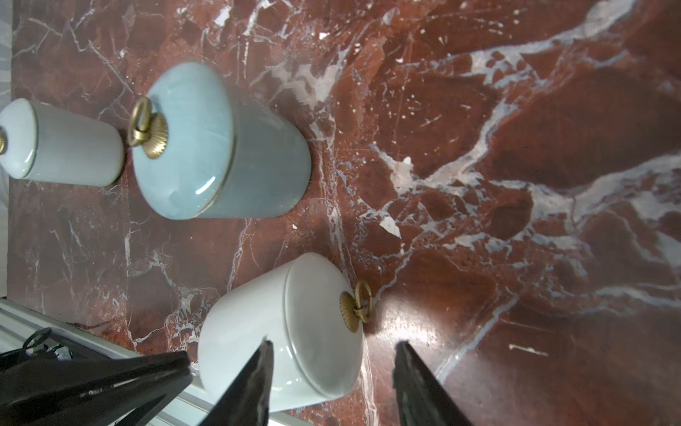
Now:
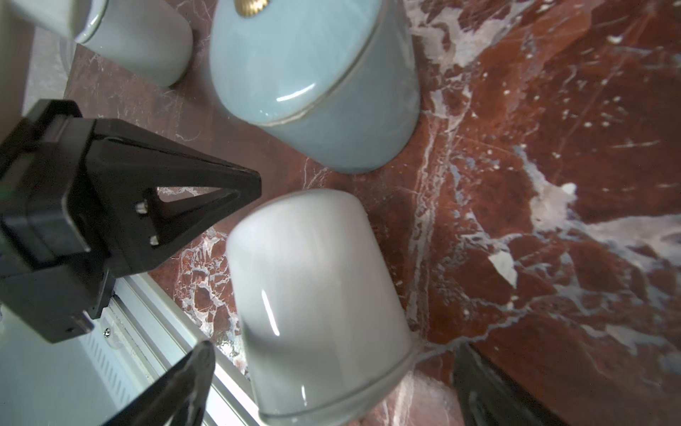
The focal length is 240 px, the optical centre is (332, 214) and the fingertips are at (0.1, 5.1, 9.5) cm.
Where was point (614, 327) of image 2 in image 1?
[458, 237]
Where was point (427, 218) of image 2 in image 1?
[335, 213]
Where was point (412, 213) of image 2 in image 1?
[325, 213]
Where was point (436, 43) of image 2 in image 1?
[302, 90]
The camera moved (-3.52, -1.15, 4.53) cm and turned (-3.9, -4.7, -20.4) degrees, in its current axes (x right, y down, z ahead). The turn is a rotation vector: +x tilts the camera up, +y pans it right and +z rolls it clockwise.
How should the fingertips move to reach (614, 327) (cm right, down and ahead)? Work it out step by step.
In image 1: (458, 237)
Lens distortion: small
Corrected for the turn = (458, 237) rotated by (3.9, 4.7, 20.4) degrees = (468, 269)
Shift in x = 468 − 614 = -146 px
Pixels from centre = 468 − 332 = 136 px
Depth = (focal length × move right − pixels from centre × move ahead) / shift = (240 × (-3.52) − 136 × 4.53) / (-146) = (-844.8 − 616.08) / (-146) = -1460.88 / (-146) = 10.0 cm
Right of the camera ≈ 11.8 cm
Down from the camera ≈ 4.4 cm
From the fingertips = (right, down, depth) − fingertips = (11.8, 4.4, 10.0) − (0.1, 5.1, 9.5) = (11.7, -0.7, 0.5) cm
Between the fingers? no
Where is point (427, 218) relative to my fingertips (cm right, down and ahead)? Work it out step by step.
In image 1: (335, 213)
Lens distortion: small
Corrected for the turn = (335, 213) rotated by (3.9, 4.7, 20.4) degrees = (357, 202)
Shift in x = 357 − 427 = -70 px
Pixels from centre = 357 − 332 = 25 px
Depth = (focal length × move right − pixels from centre × move ahead) / shift = (240 × (-3.52) − 25 × 4.53) / (-70) = (-844.8 − 113.25) / (-70) = -958.05 / (-70) = 13.7 cm
Right of the camera = (x − centre x) × depth / focal length = (427 − 332) × 13.7 / 240 = 5.4 cm
Down from the camera = (y − centre y) × depth / focal length = (218 − 214) × 13.7 / 240 = 0.2 cm
From the fingertips = (right, down, depth) − fingertips = (5.4, 0.2, 13.7) − (0.1, 5.1, 9.5) = (5.3, -4.9, 4.2) cm
Between the fingers? no
